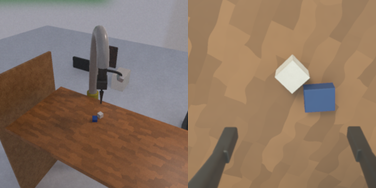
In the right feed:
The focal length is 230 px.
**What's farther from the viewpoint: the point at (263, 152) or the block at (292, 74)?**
The point at (263, 152).

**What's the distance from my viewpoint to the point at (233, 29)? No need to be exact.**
28 cm.

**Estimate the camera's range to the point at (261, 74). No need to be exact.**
30 cm.

